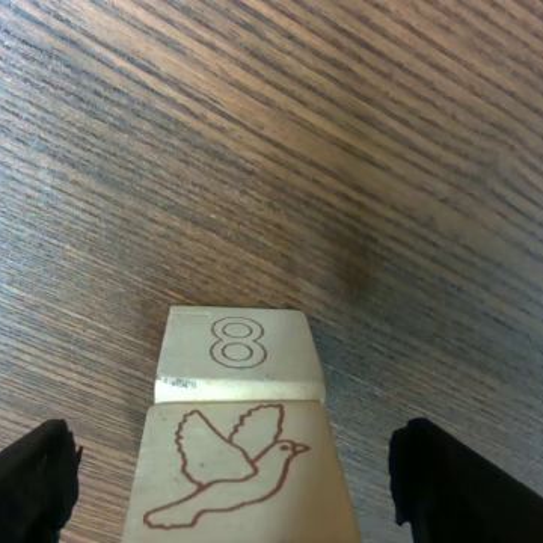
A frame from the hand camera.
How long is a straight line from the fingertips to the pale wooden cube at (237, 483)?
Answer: I'd put it at 1 inch.
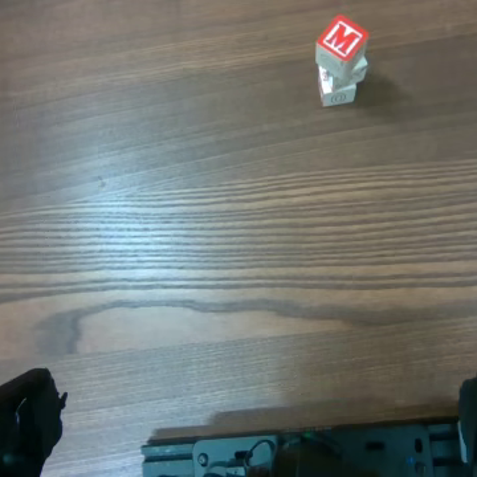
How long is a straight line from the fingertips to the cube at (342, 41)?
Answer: I'd put it at 12 inches.
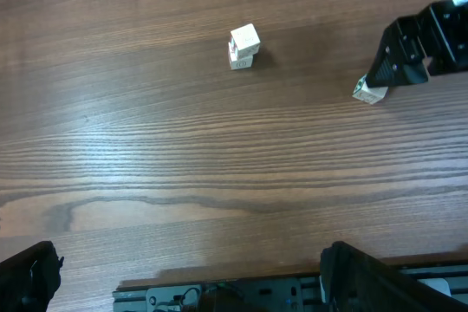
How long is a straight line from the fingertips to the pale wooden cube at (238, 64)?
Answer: I'd put it at 14 inches.
